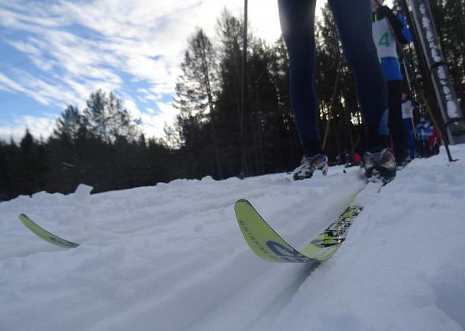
From this vantage point, how far off is the race bib seen at column 384, row 39? In camera coordinates, the race bib seen at column 384, row 39 has a depth of 363 cm.
